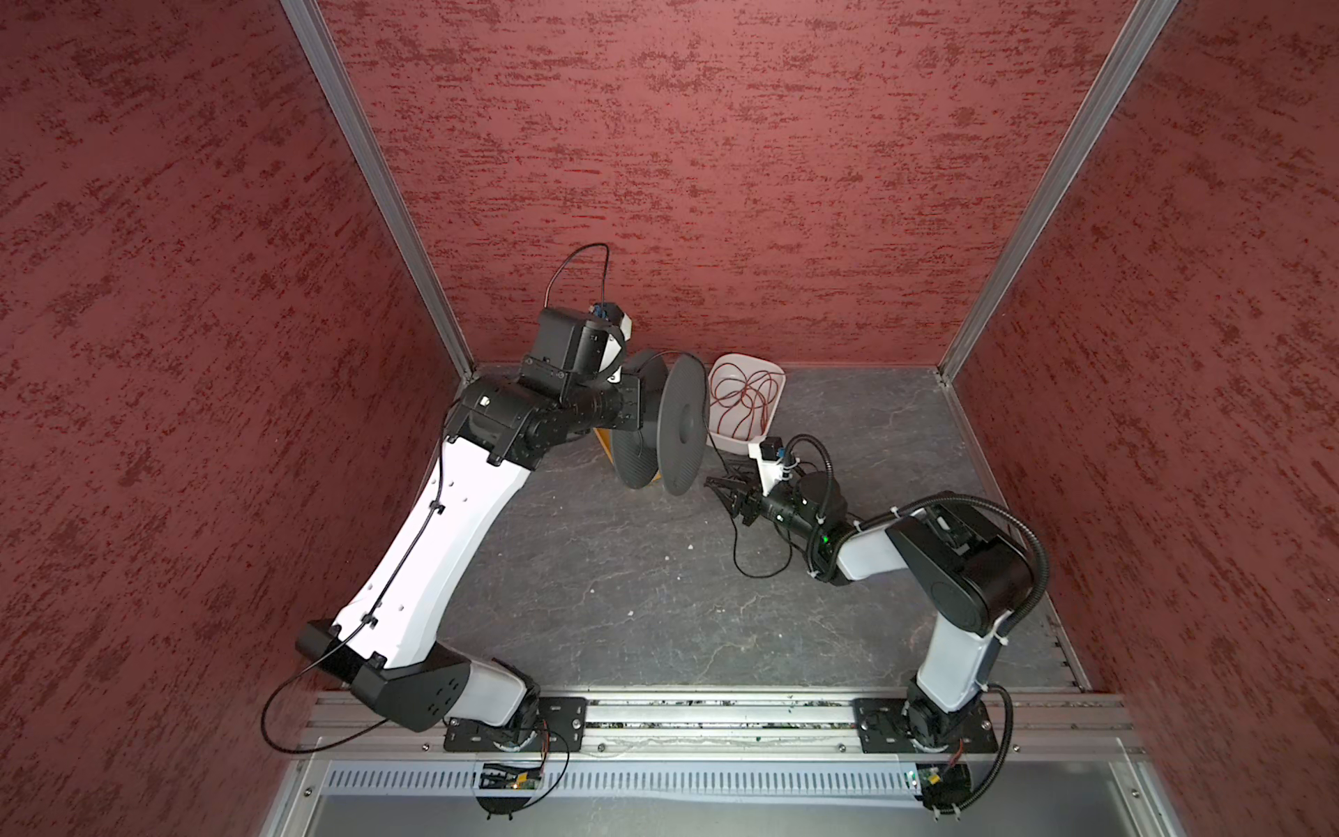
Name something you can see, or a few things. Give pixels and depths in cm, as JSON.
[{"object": "red thin cable", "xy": [754, 389], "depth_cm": 117.8}]
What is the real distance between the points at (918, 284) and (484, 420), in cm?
98.0
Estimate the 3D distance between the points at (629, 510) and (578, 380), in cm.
53.9
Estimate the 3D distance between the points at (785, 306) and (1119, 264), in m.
0.564
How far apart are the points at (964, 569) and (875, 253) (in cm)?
71.1
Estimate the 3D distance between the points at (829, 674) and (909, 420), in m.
0.591
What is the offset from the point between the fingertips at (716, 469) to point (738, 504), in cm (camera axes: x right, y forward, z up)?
3.2, -6.8, -4.9
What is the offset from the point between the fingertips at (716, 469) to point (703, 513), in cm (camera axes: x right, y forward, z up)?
-2.0, 10.6, -9.8
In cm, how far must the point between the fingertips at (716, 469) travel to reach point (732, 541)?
16.2
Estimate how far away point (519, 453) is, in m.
0.433
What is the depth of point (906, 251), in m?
1.018
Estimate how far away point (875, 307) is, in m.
1.128
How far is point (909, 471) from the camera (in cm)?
105.5
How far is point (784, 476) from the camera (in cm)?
80.5
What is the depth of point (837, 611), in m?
0.874
